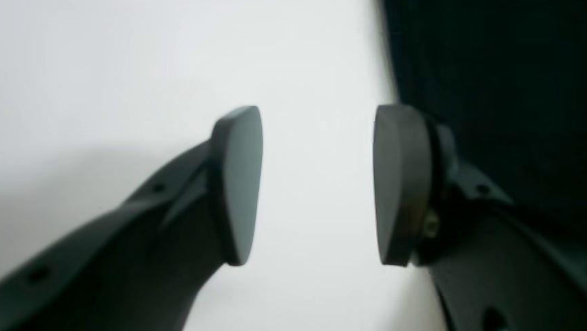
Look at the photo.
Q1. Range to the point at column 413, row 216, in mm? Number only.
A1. 83

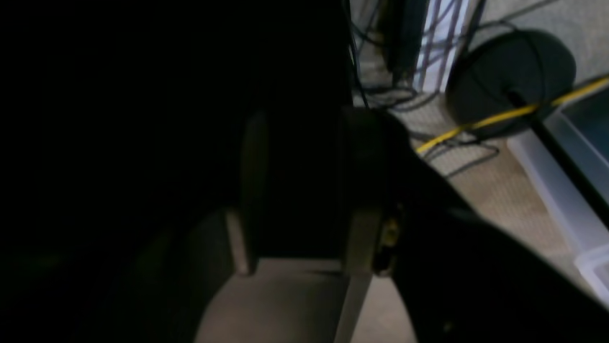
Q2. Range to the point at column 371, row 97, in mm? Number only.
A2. 688

